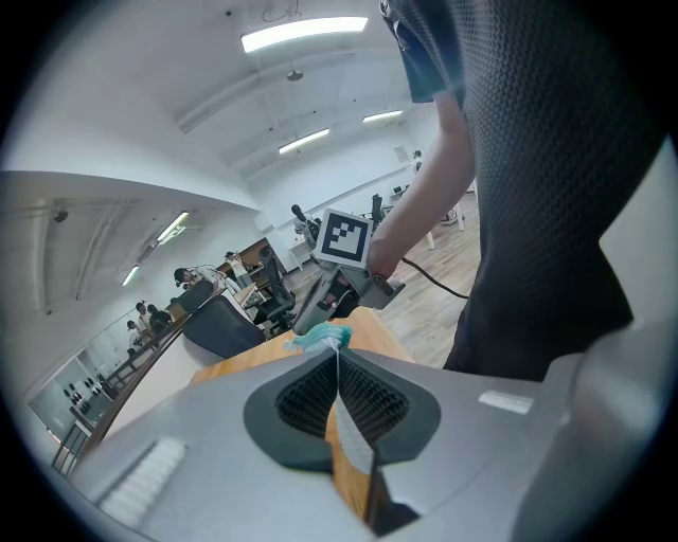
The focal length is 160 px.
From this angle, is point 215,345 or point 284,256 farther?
point 284,256

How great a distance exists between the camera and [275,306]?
176.1 centimetres

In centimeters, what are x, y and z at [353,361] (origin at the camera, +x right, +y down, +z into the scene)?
(0.9, 5.6, 8.9)

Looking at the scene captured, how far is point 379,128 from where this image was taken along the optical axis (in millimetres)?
3736

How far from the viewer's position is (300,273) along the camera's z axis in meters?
4.364

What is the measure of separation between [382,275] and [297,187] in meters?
4.573

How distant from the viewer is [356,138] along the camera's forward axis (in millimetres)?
3771

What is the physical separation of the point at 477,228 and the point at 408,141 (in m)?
3.841

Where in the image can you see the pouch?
[321,337]

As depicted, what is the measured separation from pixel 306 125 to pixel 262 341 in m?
4.227

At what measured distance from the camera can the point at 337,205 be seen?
169.66 inches

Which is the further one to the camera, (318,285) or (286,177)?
(286,177)

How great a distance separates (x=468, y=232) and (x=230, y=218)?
549.5 centimetres

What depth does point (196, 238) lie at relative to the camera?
381.6 cm

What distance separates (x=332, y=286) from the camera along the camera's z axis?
213 mm

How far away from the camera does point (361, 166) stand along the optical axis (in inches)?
159.07

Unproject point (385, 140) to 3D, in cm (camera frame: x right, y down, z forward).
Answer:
(137.4, -384.1, 385.9)

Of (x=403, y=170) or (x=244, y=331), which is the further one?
(x=403, y=170)
